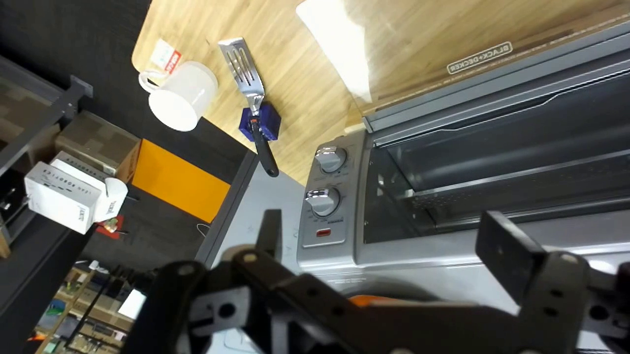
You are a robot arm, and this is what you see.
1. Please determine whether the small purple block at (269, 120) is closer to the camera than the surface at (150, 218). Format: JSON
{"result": true}
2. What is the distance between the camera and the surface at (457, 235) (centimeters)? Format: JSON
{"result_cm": 31}
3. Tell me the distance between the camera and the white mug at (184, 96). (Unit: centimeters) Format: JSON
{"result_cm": 50}
